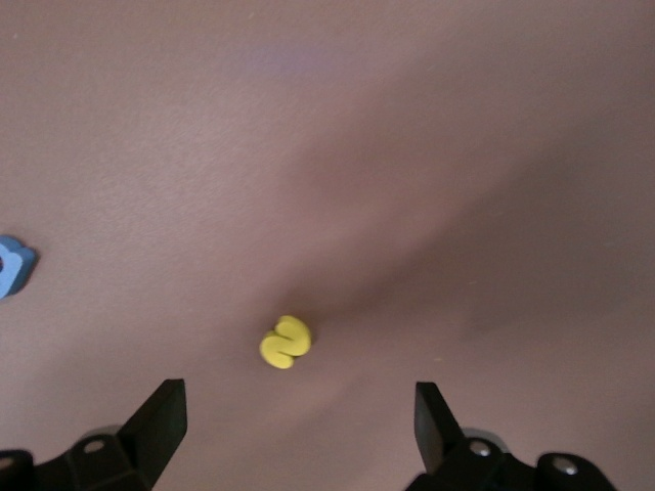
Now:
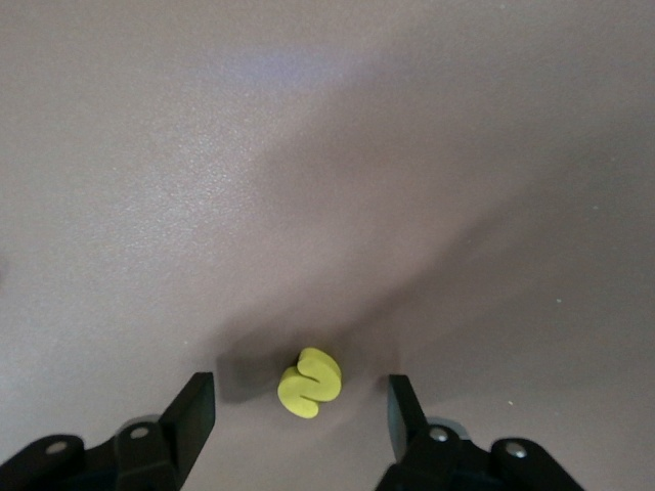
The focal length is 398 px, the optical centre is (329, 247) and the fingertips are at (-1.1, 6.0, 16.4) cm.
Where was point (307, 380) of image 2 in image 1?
[283, 339]
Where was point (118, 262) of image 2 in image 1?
[136, 248]
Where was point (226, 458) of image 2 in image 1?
[218, 403]
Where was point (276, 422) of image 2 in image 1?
[258, 373]
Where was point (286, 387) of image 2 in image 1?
[266, 345]
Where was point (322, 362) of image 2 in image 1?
[296, 325]
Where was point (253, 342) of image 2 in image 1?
[241, 311]
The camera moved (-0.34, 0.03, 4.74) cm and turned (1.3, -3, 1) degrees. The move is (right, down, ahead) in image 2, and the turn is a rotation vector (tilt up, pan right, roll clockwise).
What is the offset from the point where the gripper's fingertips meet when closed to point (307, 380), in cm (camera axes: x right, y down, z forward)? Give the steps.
In image 1: (283, 339)
Lens distortion: small
With the camera's turn undone = (283, 339) rotated by (-1.3, 3, -1) degrees = (306, 349)
Parallax in y = 349 − 380 = -31 px
Pixels from centre = 349 − 247 = 102 px
Depth = (focal length × move down − pixels from centre × move ahead) / parallax = (398 × 0.03 − 102 × 4.74) / (-31) = (11.94 − 483.48) / (-31) = -471.54 / (-31) = 15.2 cm
Right of the camera = (x − centre x) × depth / focal length = (307 − 329) × 15.2 / 398 = -0.8 cm
Down from the camera = (y − centre y) × depth / focal length = (380 − 247) × 15.2 / 398 = 5.1 cm
From the fingertips = (right, down, depth) − fingertips = (-0.8, 5.1, 15.2) − (-1.1, 6.0, 16.4) = (0.3, -0.9, -1.2) cm
Is that point where the fingertips would close? yes
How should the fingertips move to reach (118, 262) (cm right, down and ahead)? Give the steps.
In image 1: (136, 248)
Lens distortion: small
With the camera's turn undone = (136, 248) rotated by (-1.3, 3, -1) degrees = (161, 260)
Parallax in x = 161 − 118 = 43 px
Pixels from centre = 161 − 329 = -168 px
Depth = (focal length × move right − pixels from centre × move ahead) / parallax = (398 × (-0.34) − (-168) × 4.74) / 43 = (-135.32 − (-796.32)) / 43 = 661 / 43 = 15.4 cm
Right of the camera = (x − centre x) × depth / focal length = (118 − 329) × 15.4 / 398 = -8.2 cm
Down from the camera = (y − centre y) × depth / focal length = (262 − 247) × 15.4 / 398 = 0.6 cm
From the fingertips = (right, down, depth) − fingertips = (-8.2, 0.6, 15.4) − (-1.1, 6.0, 16.4) = (-7.1, -5.4, -1.0) cm
Is that point where the fingertips would close? no
